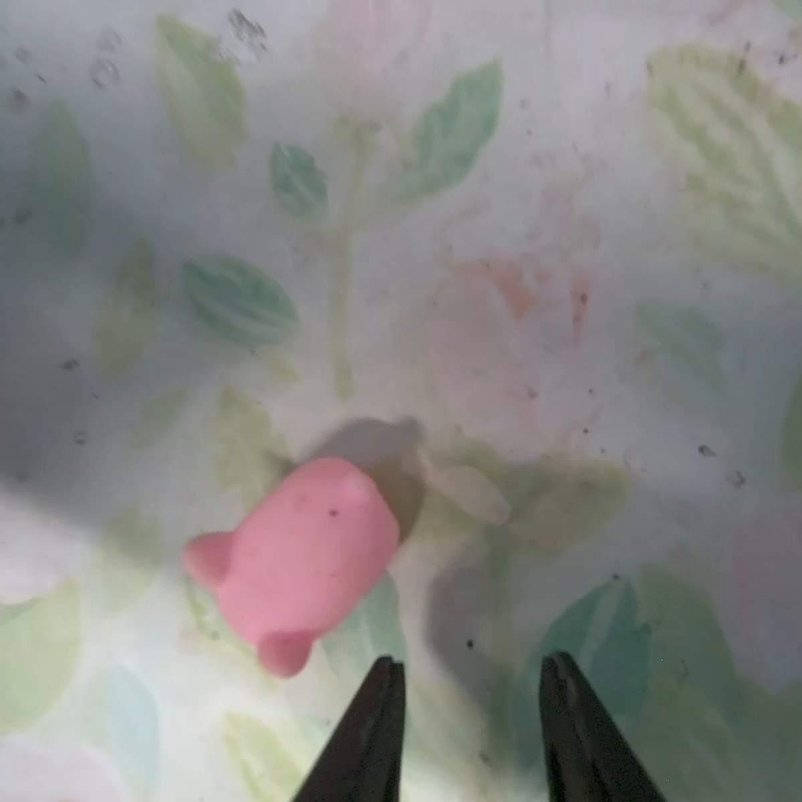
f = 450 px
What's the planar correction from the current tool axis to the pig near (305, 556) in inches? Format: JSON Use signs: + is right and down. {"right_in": -1.3, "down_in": -0.8}
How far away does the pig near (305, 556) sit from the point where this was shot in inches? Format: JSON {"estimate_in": 3.7}
